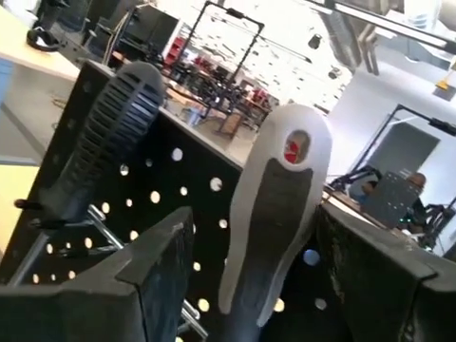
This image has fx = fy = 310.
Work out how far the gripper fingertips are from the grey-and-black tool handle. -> Approximately 2.1 centimeters
